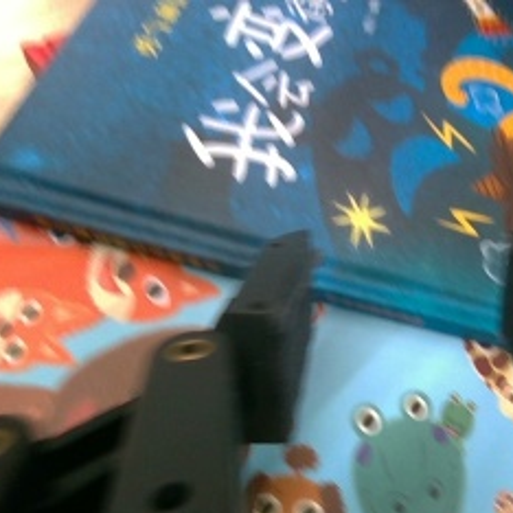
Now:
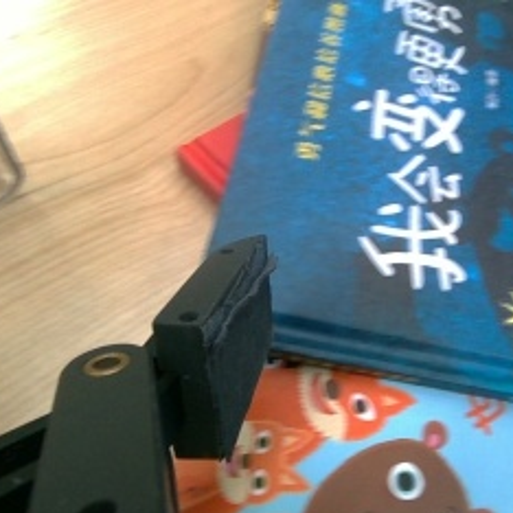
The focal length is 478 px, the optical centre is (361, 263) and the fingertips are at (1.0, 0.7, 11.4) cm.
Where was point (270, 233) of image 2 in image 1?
[84, 113]
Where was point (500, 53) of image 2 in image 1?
out of view
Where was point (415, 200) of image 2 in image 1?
[257, 101]
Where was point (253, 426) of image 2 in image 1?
[20, 293]
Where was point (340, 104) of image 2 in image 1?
[195, 10]
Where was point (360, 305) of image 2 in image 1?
[168, 189]
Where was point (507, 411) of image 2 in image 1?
[325, 313]
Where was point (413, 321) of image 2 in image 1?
[226, 210]
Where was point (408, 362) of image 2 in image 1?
[212, 248]
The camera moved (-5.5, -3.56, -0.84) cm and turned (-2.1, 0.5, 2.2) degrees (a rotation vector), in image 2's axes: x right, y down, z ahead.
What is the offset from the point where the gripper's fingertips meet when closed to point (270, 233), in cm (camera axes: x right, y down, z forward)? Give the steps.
Match in image 1: (84, 113)
Lens distortion: small
Corrected for the turn = (84, 113) rotated by (2.1, -0.5, -2.2) degrees = (69, 104)
Disparity in x = 69 - 270 = -201 px
Pixels from centre = 69 - 361 = -292 px
Depth = (focal length * move right - pixels from centre * move ahead) / disparity = (478 * (-5.5) - (-292) * (-0.84)) / (-201) = (-2629 - 245.28) / (-201) = -2874.28 / (-201) = 14.3 cm
Right of the camera = (x - centre x) * depth / focal length = (270 - 361) * 14.3 / 478 = -2.7 cm
Down from the camera = (y - centre y) * depth / focal length = (233 - 263) * 14.3 / 478 = -0.9 cm
From the fingertips = (right, down, depth) - fingertips = (-2.7, -0.9, 14.3) - (1.0, 0.7, 11.4) = (-3.7, -1.6, 2.9) cm
Is that point where the fingertips would close? no
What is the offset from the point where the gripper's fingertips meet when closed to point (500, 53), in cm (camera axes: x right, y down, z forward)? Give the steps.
Match in image 1: out of view, so can't triangulate
Estimated depth ≈ 20.8 cm
Right of the camera = (x - centre x) * depth / focal length = (500 - 361) * 20.8 / 478 = 6.0 cm
Down from the camera = (y - centre y) * depth / focal length = (53 - 263) * 20.8 / 478 = -9.1 cm
From the fingertips = (right, down, depth) - fingertips = (6.0, -9.1, 20.8) - (1.0, 0.7, 11.4) = (5.0, -9.8, 9.4) cm
Is that point where the fingertips would close? no
